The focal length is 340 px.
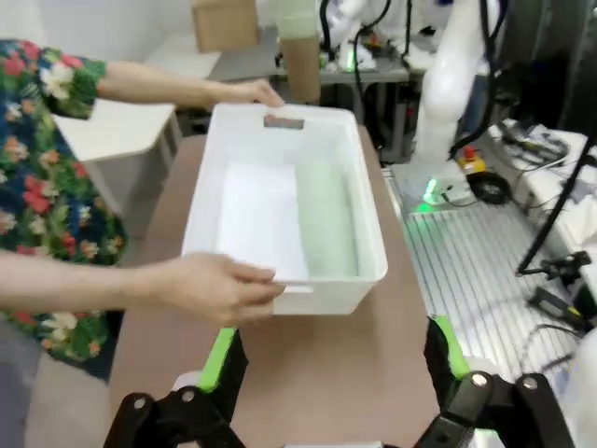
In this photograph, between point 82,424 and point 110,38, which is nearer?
point 82,424

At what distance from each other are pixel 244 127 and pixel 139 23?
2.55 meters

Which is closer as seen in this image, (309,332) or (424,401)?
(424,401)

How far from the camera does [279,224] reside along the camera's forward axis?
1.924 feet

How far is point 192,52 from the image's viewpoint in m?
2.08

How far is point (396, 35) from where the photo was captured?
2.24 meters

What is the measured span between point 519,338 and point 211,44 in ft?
7.38

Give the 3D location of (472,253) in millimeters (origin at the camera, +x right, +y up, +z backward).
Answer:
(472, -61, -854)

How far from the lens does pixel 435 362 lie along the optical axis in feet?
0.38

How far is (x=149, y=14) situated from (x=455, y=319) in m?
3.23

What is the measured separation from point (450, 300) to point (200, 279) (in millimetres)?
641

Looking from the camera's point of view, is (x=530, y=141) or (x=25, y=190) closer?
(x=25, y=190)

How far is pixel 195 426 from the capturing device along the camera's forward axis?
0.08 m

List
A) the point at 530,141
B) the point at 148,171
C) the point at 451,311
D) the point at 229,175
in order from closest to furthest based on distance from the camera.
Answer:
the point at 229,175
the point at 451,311
the point at 530,141
the point at 148,171

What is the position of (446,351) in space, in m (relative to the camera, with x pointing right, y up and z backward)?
(0.051, -0.042, -0.107)

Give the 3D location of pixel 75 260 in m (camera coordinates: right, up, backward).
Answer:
(-0.462, -0.060, -0.580)

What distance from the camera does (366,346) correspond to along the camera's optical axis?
55.5cm

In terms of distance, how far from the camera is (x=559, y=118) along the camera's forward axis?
92.37 inches

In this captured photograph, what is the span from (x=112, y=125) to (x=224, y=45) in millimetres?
1119

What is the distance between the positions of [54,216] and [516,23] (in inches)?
180.87

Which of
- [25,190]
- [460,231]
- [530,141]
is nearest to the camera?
[25,190]

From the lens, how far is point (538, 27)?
2529mm

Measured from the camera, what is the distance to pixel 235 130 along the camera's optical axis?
625 mm
